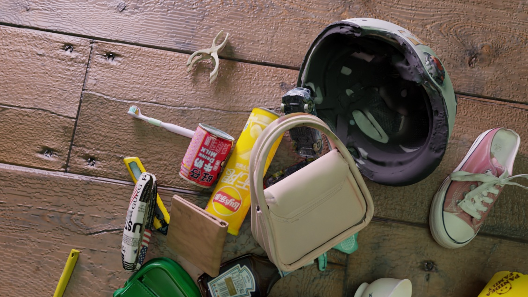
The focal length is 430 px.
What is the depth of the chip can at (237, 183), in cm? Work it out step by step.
Edges: (272, 110), (222, 219)
Physical span across the view ≈ 20.3 cm
Apparent span = √((272 − 222)² + (219 − 110)²) = 120 px
Depth = focal length × physical span / apparent span = 430 × 20.3 / 120 = 72.7 cm
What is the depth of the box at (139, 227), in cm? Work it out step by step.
Edges: (148, 172), (130, 271)
Physical span across the view ≈ 16.4 cm
Apparent span = √((148 − 130)² + (271 − 172)²) = 101 px
Depth = focal length × physical span / apparent span = 430 × 16.4 / 101 = 69.8 cm
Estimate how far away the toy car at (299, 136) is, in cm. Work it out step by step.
Edges: (292, 88), (314, 158)
Physical span across the view ≈ 12.1 cm
Apparent span = √((314 − 292)² + (158 − 88)²) = 73 px
Depth = focal length × physical span / apparent span = 430 × 12.1 / 73 = 71.3 cm
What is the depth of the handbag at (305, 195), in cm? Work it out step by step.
Edges: (262, 131), (334, 246)
Physical span across the view ≈ 20.7 cm
Apparent span = √((334 − 262)² + (246 − 131)²) = 136 px
Depth = focal length × physical span / apparent span = 430 × 20.7 / 136 = 65.4 cm
